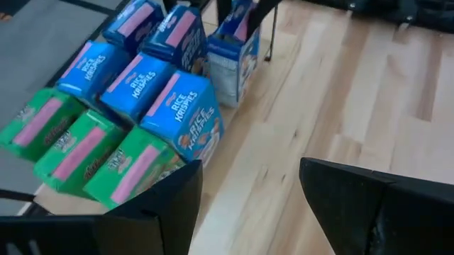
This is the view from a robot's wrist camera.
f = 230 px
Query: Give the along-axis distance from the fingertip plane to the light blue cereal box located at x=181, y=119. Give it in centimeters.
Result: 10.9 centimeters
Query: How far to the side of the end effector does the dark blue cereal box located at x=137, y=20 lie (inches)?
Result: 4.9 inches to the left
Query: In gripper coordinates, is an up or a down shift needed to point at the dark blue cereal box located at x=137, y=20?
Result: Up
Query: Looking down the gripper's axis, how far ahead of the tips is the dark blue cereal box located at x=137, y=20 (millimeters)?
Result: 215 millimeters
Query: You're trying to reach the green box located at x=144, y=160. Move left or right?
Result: Left
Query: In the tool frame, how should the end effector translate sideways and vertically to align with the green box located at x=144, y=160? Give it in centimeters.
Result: 8.3 centimeters to the left and 3.7 centimeters down
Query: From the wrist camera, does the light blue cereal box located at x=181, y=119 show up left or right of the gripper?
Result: Left
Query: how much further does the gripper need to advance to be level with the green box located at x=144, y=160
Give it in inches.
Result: 3.2 inches
